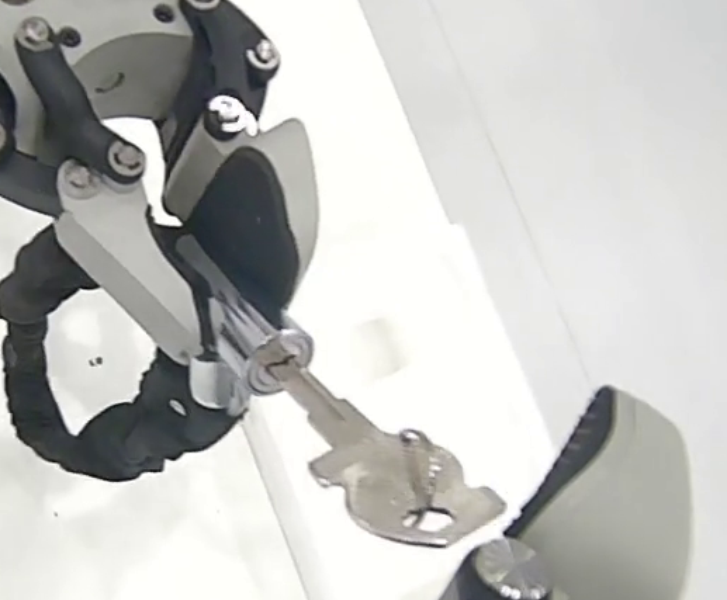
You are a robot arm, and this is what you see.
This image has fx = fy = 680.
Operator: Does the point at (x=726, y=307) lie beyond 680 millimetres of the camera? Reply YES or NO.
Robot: YES
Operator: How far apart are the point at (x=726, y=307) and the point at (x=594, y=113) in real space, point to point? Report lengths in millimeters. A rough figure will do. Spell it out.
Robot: five hundred nine millimetres
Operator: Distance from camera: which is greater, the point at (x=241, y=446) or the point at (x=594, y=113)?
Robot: the point at (x=594, y=113)
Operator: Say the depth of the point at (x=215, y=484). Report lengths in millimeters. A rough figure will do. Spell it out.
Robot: four hundred fifty-three millimetres
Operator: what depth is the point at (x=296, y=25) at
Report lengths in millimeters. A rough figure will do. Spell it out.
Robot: five hundred sixty-nine millimetres
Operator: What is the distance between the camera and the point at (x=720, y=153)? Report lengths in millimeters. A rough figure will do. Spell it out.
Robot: one thousand seven hundred eighty-eight millimetres
